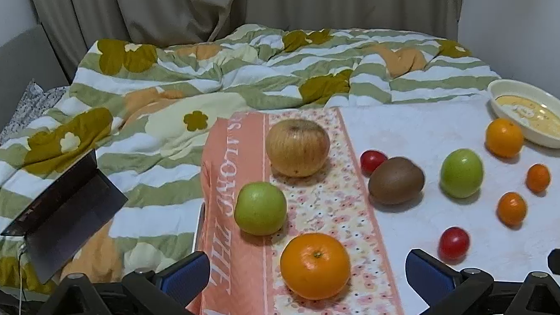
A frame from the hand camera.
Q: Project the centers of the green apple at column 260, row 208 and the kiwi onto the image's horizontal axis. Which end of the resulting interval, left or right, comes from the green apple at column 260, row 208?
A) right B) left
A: B) left
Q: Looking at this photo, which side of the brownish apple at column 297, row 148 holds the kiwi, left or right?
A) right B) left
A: A) right
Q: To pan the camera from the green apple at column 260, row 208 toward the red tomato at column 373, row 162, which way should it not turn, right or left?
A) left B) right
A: A) left
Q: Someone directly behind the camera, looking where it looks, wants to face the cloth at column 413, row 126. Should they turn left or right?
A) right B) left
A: A) right
